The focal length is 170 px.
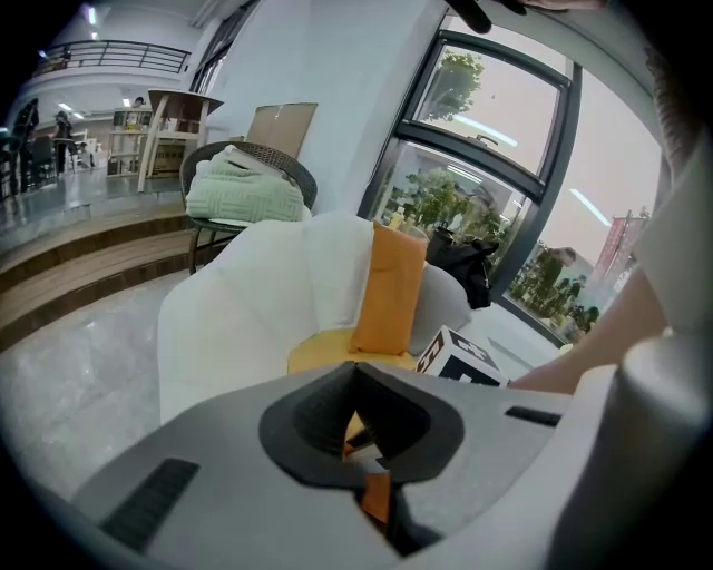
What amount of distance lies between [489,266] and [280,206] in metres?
0.89

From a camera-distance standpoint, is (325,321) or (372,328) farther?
(325,321)

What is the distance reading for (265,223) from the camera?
40.8 cm

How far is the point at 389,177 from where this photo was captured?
97.4 centimetres

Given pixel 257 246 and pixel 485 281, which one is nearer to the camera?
pixel 257 246

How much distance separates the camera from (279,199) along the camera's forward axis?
1.504ft

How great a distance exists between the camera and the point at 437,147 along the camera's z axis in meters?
0.74

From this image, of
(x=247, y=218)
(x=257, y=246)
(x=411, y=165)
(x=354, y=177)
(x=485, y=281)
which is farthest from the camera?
(x=411, y=165)

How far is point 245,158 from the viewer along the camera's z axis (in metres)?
0.46

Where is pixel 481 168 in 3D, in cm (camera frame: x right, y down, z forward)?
(69.9, -62.9, 69.0)

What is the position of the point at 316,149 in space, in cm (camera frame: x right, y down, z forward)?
(-19.3, -68.3, 72.2)

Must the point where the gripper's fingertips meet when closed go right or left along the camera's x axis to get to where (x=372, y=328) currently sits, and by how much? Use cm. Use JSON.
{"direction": "right", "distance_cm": 4.0}

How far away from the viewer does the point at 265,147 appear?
64.4 centimetres

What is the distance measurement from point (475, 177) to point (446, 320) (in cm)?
84.4

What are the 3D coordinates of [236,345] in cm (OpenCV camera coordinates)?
(-22.3, 12.0, 27.1)

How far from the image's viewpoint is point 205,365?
20.8 cm

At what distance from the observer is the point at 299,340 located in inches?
16.79

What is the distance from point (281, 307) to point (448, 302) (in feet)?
1.71

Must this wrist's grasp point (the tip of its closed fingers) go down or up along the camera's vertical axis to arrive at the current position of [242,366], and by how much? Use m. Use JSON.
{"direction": "down", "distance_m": 0.100}

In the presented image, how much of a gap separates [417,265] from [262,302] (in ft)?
1.39

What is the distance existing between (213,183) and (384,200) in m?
0.94

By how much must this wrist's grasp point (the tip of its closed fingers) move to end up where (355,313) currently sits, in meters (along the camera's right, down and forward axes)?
(-0.004, 0.050, 0.451)

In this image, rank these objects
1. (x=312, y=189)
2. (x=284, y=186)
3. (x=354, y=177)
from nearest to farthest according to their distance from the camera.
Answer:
1. (x=284, y=186)
2. (x=312, y=189)
3. (x=354, y=177)

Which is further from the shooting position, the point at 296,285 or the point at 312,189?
the point at 312,189

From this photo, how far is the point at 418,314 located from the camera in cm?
54.1

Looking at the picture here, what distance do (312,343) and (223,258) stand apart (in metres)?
0.31

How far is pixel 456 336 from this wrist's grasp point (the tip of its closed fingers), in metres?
0.10
